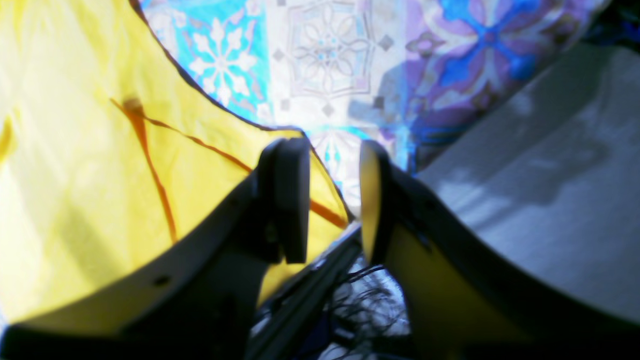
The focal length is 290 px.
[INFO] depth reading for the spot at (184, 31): 9.4 inches
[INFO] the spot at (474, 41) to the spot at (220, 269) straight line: 6.5 inches
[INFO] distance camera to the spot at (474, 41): 6.0 inches
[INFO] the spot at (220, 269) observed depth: 2.7 inches
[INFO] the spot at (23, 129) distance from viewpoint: 14.7 inches
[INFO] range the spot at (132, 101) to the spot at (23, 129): 8.6 inches
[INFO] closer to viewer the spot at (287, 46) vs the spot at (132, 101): the spot at (287, 46)
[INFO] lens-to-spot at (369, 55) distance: 7.1 inches
